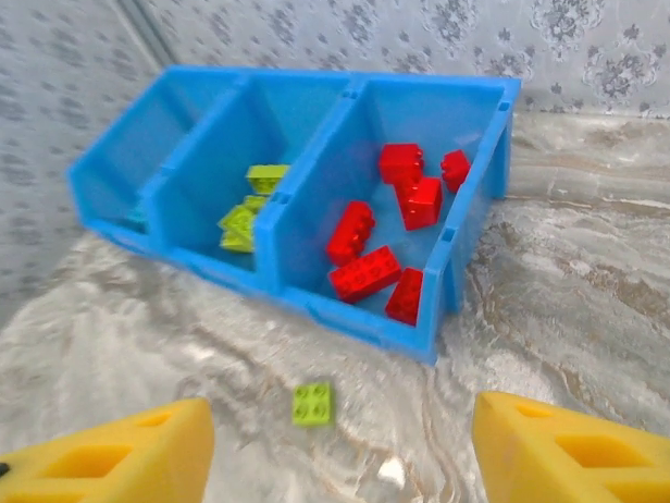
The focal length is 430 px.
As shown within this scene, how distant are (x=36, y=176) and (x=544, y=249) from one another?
0.662 meters

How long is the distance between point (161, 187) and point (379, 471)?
12.97 inches

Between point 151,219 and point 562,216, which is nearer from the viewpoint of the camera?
point 562,216

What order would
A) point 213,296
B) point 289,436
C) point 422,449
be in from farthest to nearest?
point 213,296 → point 289,436 → point 422,449

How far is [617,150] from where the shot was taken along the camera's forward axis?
16.73 inches

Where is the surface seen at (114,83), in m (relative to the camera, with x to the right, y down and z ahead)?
(-0.348, -0.265, 0.668)

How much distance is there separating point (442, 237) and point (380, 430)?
166 mm

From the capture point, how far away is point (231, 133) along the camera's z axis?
0.488m

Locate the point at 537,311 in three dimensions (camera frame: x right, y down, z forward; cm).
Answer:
(17.2, 5.1, 35.8)

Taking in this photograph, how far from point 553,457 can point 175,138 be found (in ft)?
2.061

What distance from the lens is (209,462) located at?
0.093m

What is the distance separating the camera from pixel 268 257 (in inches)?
14.26

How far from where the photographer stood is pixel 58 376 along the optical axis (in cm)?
47.4

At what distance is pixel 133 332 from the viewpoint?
0.478 metres

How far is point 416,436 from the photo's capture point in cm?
33.2

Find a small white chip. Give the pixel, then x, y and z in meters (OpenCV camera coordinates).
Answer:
(393,468), at (0.045, 0.167, 0.323)

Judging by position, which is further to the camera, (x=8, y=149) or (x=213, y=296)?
(x=8, y=149)

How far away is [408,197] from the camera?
42.8 cm
